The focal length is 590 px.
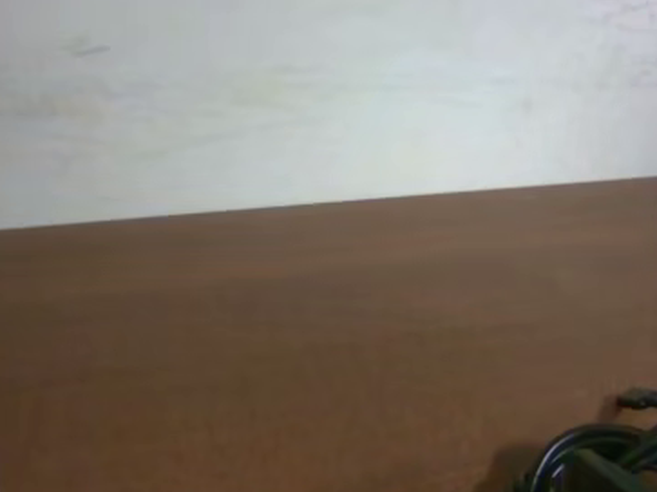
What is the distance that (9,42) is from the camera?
0.507 meters

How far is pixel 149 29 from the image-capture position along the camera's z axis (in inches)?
21.01

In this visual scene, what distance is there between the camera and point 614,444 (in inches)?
11.55

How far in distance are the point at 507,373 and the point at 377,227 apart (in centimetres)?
24.2

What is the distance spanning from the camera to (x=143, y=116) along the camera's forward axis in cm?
56.6

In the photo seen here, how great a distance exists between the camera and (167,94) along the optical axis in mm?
563

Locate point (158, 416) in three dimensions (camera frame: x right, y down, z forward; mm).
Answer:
(-104, 105, 349)

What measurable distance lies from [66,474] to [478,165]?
1.769ft

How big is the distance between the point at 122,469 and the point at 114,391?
0.222 feet

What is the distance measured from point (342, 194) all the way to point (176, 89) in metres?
0.211

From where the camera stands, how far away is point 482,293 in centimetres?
49.5

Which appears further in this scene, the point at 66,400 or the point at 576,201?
the point at 576,201

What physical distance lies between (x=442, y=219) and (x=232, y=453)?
375 millimetres

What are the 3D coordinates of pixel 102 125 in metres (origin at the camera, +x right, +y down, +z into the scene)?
(-0.220, -0.117, 0.559)

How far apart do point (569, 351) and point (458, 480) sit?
0.156 meters

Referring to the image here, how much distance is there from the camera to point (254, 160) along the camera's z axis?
0.614 meters

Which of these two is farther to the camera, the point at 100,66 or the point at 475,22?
the point at 475,22

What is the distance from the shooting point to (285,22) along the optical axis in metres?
0.562

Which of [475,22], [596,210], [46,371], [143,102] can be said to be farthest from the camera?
[596,210]

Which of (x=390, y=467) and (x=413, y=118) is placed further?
(x=413, y=118)

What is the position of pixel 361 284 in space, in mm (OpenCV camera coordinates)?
(27, 33, 501)

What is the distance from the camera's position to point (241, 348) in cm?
41.5

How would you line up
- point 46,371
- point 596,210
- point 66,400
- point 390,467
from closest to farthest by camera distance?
point 390,467 → point 66,400 → point 46,371 → point 596,210
